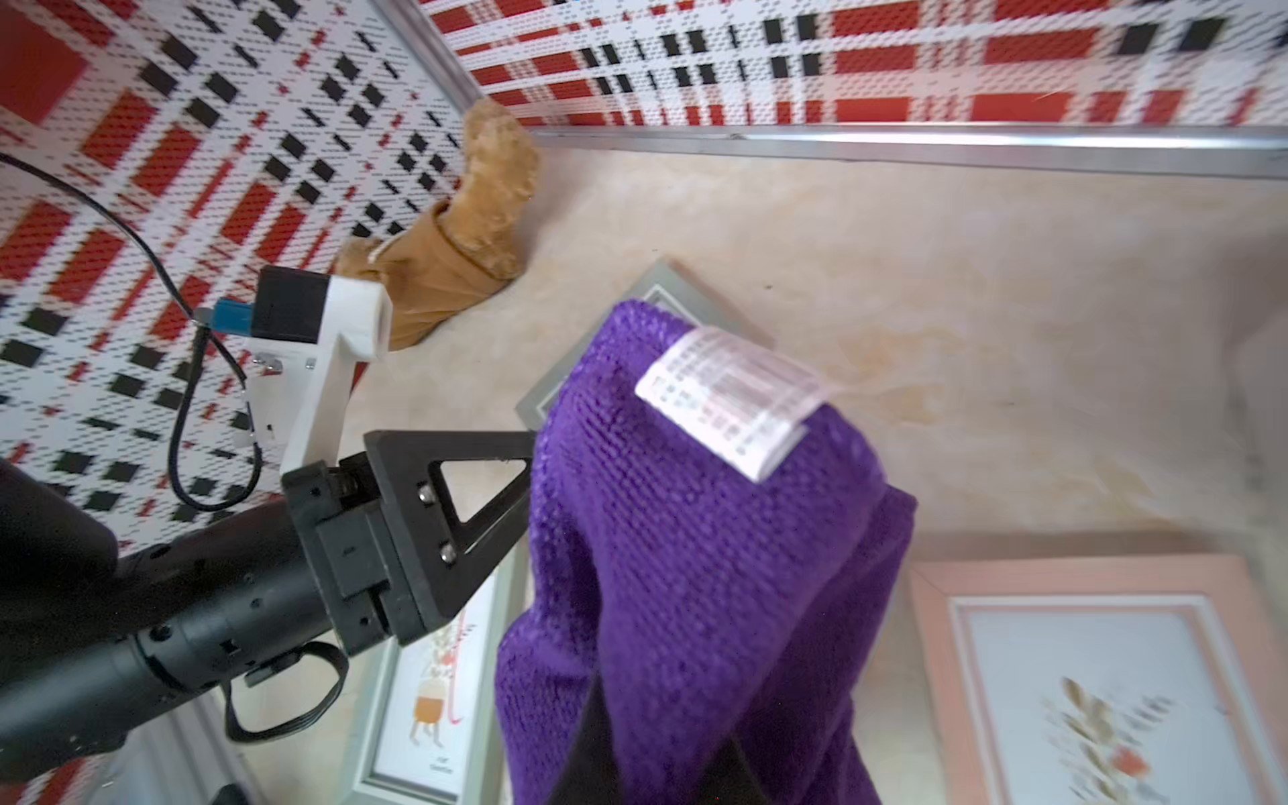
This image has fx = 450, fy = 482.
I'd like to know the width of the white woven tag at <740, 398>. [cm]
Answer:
about 2.3 cm
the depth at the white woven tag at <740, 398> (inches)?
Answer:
about 2.5 in
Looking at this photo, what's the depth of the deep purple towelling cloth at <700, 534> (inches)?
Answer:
about 2.4 in
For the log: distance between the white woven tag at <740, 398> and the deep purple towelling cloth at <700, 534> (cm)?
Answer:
about 1.8 cm
